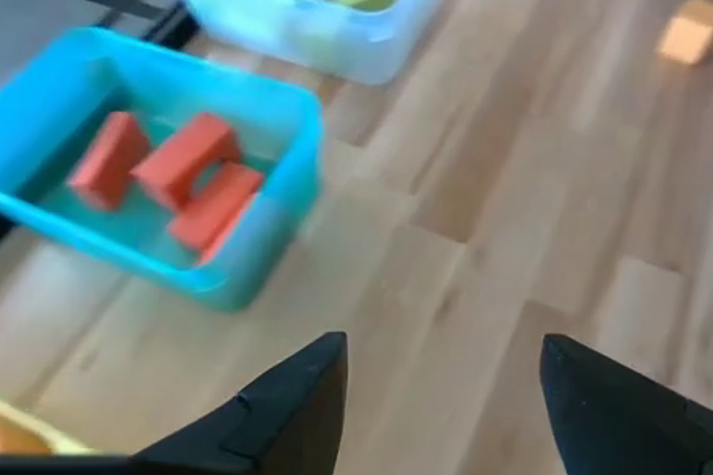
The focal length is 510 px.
Input: After mirroring the image left-to-right, on which side of the gripper, right or left, would the orange block seen at [117, 150] sit? Answer in JSON.
Output: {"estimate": "right"}
Input: After the wrist spins the camera 180 degrees about its viewing axis, where does the orange block seen at [117, 150] appear, left or right? Answer in JSON.
Output: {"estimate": "right"}
